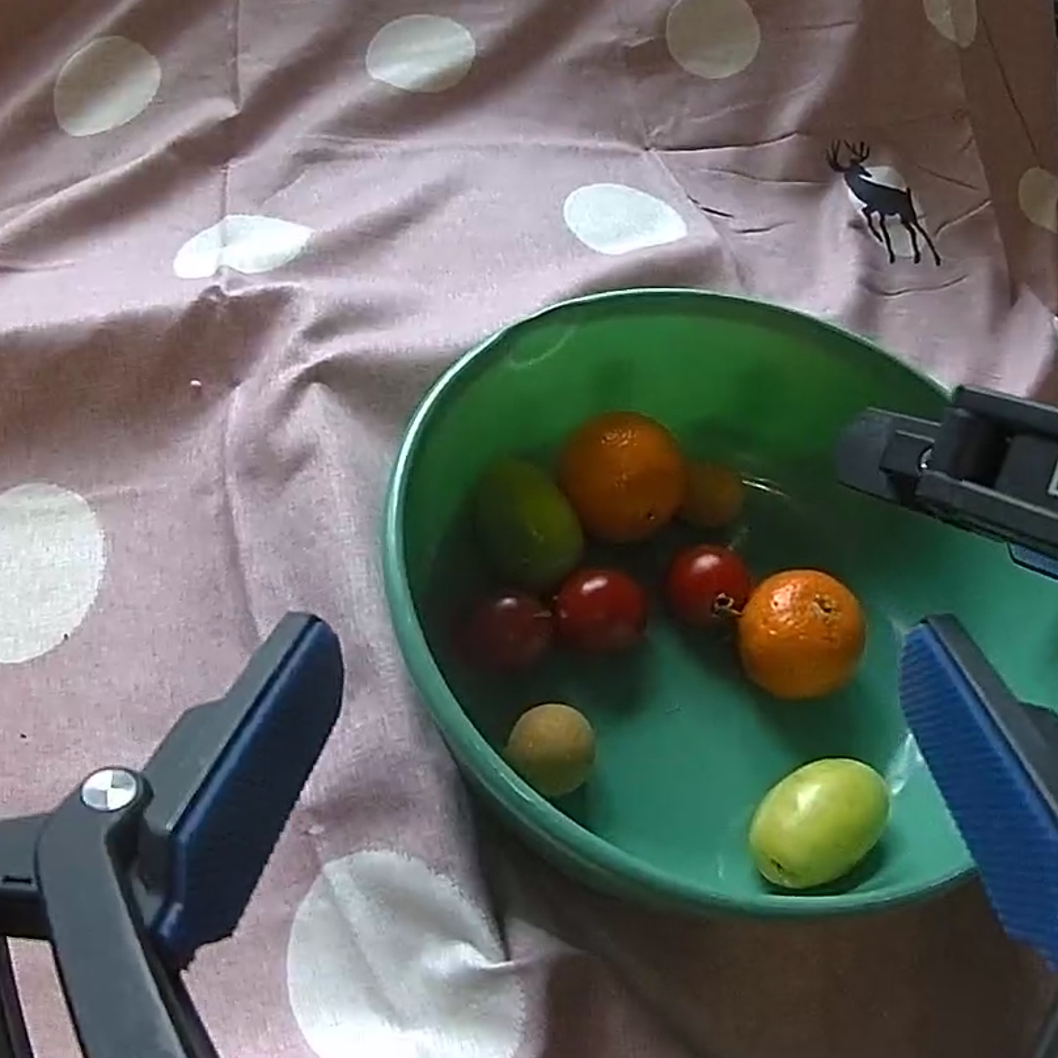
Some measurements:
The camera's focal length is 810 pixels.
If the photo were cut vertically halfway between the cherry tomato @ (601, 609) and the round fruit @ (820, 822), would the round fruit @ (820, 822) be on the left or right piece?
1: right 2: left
1
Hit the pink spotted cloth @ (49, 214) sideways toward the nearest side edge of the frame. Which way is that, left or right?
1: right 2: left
2
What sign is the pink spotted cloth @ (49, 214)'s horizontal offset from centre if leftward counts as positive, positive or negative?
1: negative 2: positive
2
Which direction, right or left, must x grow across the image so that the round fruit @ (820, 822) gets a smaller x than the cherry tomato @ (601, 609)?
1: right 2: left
2
